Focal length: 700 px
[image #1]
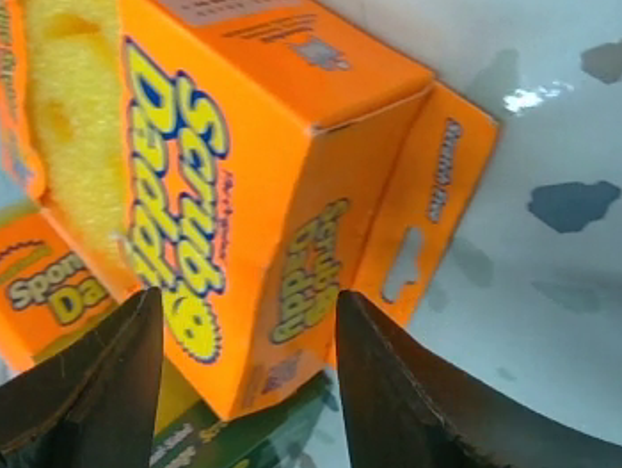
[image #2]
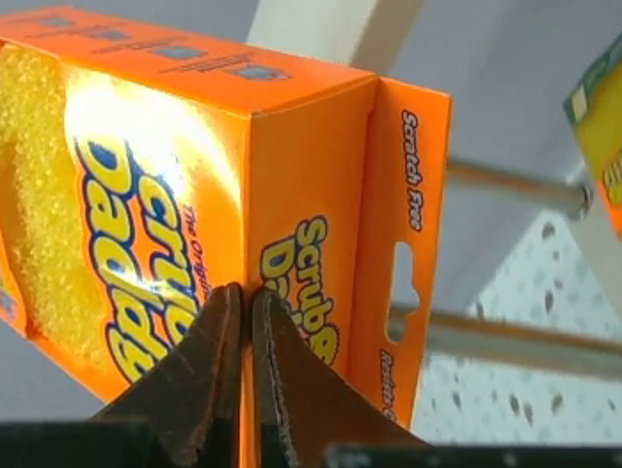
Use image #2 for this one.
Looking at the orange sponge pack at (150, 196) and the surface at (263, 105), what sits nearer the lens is the surface at (263, 105).
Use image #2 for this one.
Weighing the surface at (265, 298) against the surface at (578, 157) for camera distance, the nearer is the surface at (265, 298).
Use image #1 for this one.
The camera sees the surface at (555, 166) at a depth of 5.8 inches.
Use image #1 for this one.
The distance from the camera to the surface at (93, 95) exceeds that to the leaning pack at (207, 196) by 1.0 inches.
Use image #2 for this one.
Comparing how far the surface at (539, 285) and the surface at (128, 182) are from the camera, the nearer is the surface at (128, 182).
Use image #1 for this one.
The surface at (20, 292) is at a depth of 8.4 inches.
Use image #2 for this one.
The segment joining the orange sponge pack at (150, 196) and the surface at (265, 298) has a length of 1.6 inches.
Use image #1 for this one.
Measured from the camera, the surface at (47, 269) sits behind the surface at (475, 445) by 6.0 inches.
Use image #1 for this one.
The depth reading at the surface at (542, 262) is 6.2 inches.
